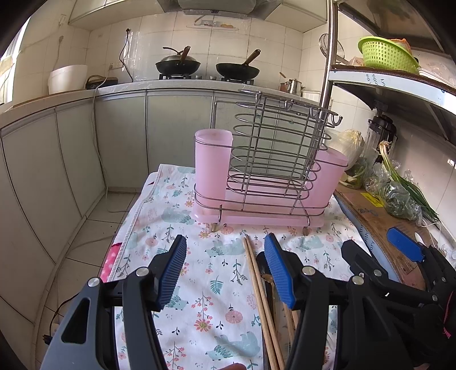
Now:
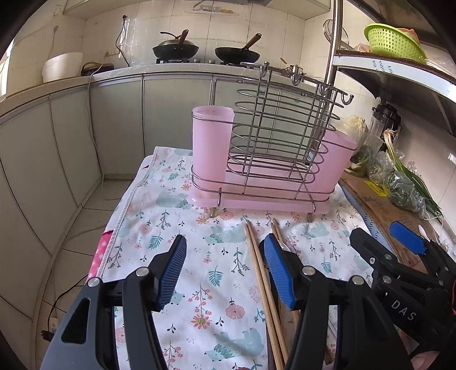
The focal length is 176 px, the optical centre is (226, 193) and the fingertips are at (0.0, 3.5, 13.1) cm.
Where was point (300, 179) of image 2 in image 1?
[295, 195]
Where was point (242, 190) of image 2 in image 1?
[241, 207]
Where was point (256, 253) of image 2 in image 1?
[254, 264]
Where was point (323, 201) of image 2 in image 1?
[317, 216]
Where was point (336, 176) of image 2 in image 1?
[329, 192]
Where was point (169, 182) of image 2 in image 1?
[173, 199]
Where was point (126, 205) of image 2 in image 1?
[133, 219]
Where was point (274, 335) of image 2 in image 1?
[269, 338]
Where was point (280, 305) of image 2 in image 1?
[275, 311]
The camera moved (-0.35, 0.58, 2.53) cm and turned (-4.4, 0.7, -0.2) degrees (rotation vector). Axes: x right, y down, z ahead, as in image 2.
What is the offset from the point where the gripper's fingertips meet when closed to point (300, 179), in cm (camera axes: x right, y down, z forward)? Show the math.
Match in image 1: (295, 195)
Lens distortion: small
With the camera's turn undone = (295, 195) rotated by (4.4, -0.7, 0.2) degrees = (293, 182)
Disparity in x = 293 - 300 = -7 px, too small to triangulate
Estimated depth ~ 33.0 cm
Right of the camera ~ 15.0 cm
Down from the camera ~ -2.8 cm
From the fingertips = (right, down, depth) - fingertips = (15.0, -2.8, 33.0) - (0.0, 3.5, 13.1) = (15.0, -6.3, 19.9) cm
Between the fingers? no
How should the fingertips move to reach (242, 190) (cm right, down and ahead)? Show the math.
Match in image 1: (241, 207)
Lens distortion: small
With the camera's turn undone = (241, 207) rotated by (4.4, -0.7, 0.2) degrees = (239, 193)
Disparity in x = 239 - 242 = -3 px, too small to triangulate
Estimated depth ~ 28.6 cm
Right of the camera = (x - centre x) * depth / focal length = (242 - 226) * 28.6 / 176 = 2.6 cm
Down from the camera = (y - centre y) * depth / focal length = (190 - 193) * 28.6 / 176 = -0.5 cm
From the fingertips = (right, down, depth) - fingertips = (2.6, -0.5, 28.6) - (0.0, 3.5, 13.1) = (2.6, -4.0, 15.5) cm
Between the fingers? no
